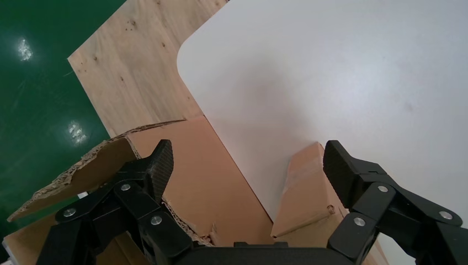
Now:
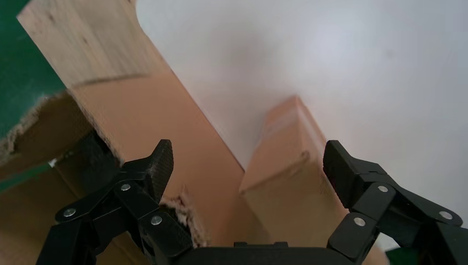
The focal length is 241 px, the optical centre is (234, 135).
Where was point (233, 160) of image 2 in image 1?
[255, 200]
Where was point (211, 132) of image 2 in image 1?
[236, 173]
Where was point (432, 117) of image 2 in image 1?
[455, 170]
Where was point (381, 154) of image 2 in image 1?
hidden
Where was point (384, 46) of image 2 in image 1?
[401, 101]
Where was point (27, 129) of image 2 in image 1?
[85, 165]
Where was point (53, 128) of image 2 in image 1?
[101, 164]
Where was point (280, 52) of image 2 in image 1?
[303, 104]
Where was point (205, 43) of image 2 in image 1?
[235, 93]
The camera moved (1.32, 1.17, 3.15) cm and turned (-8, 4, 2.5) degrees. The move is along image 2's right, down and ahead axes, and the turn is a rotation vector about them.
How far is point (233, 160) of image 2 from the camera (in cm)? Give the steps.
Match in image 1: (255, 200)
Lens distortion: small
Without the rotation = (255, 200) rotated by (8, -4, -2.5) degrees = (240, 164)
Shift in x = 240 - 233 = 7 px, too small to triangulate
Estimated depth ≈ 40.2 cm
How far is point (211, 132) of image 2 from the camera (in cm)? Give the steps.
Match in image 1: (236, 173)
Lens distortion: small
Without the rotation = (236, 173) rotated by (8, -4, -2.5) degrees = (220, 139)
Shift in x = 220 - 211 = 9 px, too small to triangulate
Estimated depth ≈ 38.7 cm
